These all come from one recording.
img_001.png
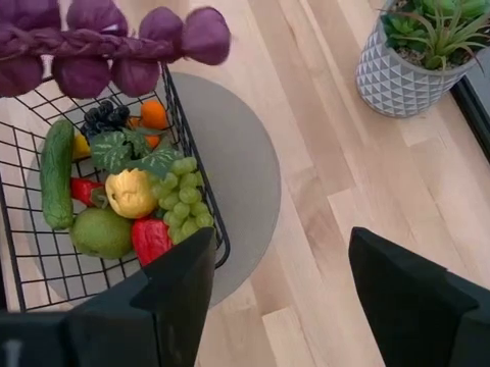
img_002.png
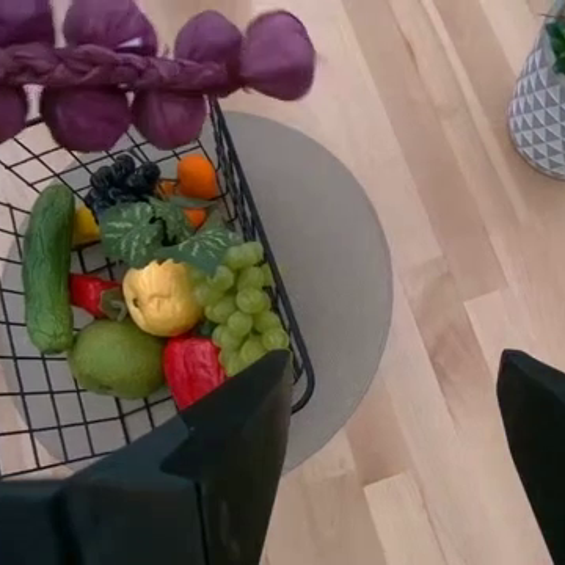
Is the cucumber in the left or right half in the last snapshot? left
